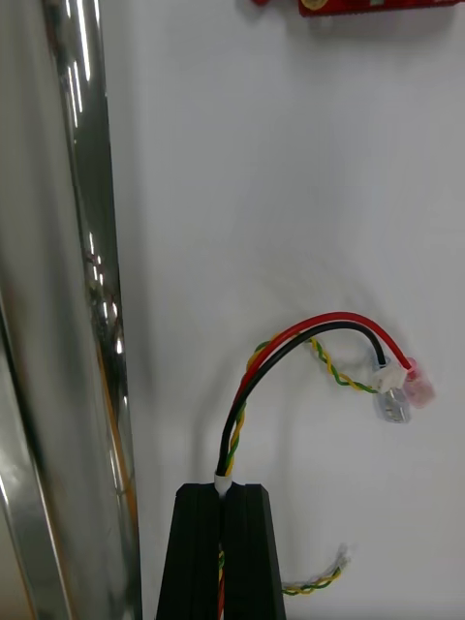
Estimate depth: point (195, 409). [cm] Digits only.
11.8

Point (348, 205) — depth? [cm] Digits only.
9.7

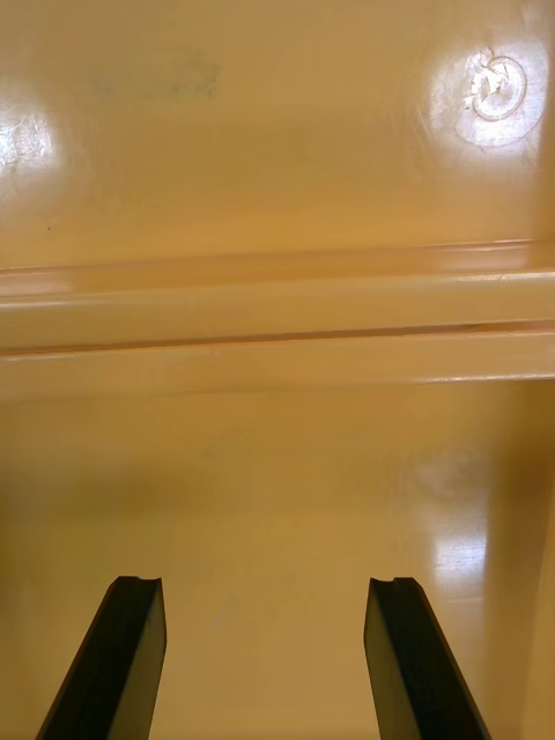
Estimate depth: point (97, 367). [cm] Digits only.
13.4

Point (142, 258) — depth? [cm] Digits only.
18.7

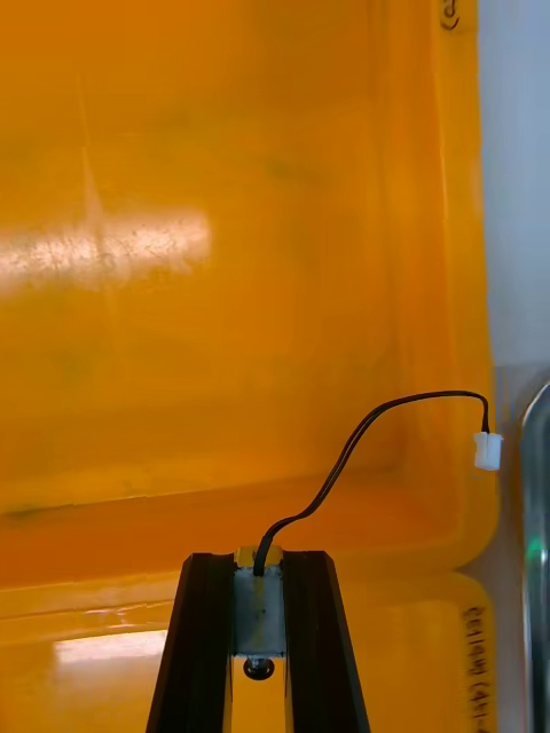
Estimate depth: point (135, 244). [cm] Digits only.
23.6

Point (29, 546) — depth? [cm] Digits only.
23.5

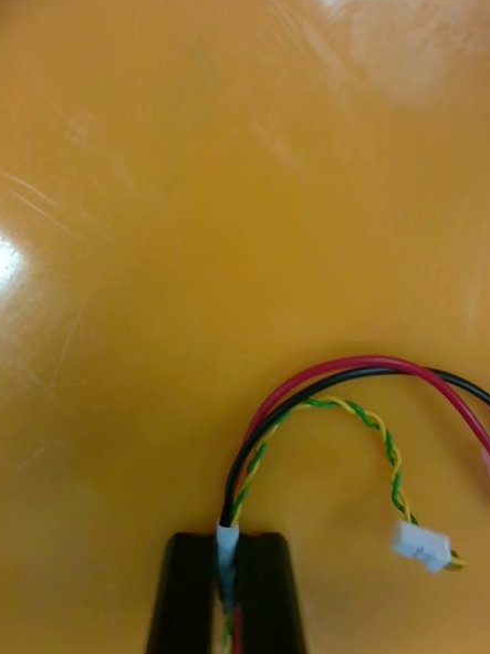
Estimate depth: point (306, 104). [cm] Digits only.
7.3

Point (79, 364) — depth? [cm] Digits only.
8.5

